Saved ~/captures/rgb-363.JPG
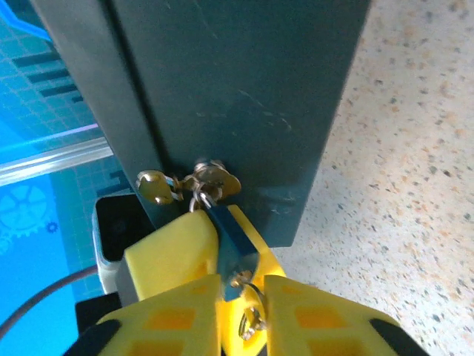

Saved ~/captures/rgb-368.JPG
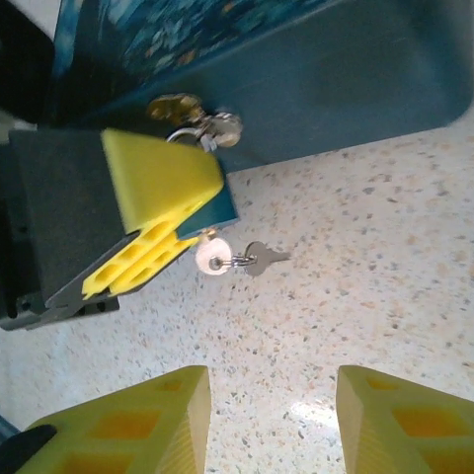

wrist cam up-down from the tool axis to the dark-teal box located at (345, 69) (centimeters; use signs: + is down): -6.7
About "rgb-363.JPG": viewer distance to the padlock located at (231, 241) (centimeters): 9.3
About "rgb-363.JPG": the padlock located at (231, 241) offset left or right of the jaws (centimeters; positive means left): 0.4
